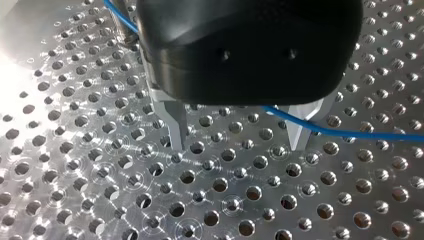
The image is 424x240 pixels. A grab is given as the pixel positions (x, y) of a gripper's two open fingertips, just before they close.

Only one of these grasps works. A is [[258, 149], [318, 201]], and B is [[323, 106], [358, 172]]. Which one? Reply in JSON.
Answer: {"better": "B", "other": "misses"}

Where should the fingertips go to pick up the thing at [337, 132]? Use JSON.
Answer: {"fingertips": [[331, 119], [350, 157]]}

